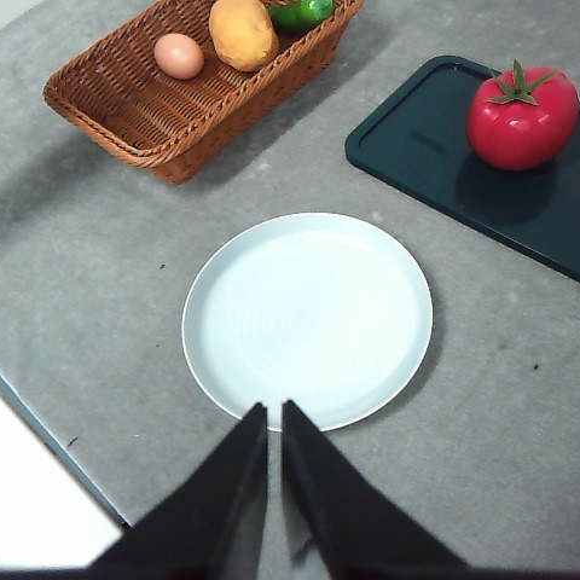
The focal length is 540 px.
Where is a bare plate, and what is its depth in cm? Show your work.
Location: (306, 317)
Edges: (185, 301), (430, 337)
Span in the image = √((430 − 185)² + (337 − 301)²) = 248 px
Actual span ≈ 18.6 cm
Depth = focal length × actual span / span in the image = 540 × 18.6 / 248 = 40.5 cm
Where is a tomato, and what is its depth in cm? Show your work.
Location: (522, 115)
Edges: (475, 92), (568, 139)
Span in the image = √((568 − 475)² + (139 − 92)²) = 104 px
Actual span ≈ 7.7 cm
Depth = focal length × actual span / span in the image = 540 × 7.7 / 104 = 40.0 cm
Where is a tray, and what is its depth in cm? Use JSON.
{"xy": [554, 195], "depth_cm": 43.2}
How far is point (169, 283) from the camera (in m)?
0.462
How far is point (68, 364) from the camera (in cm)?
43.8
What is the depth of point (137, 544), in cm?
7.1
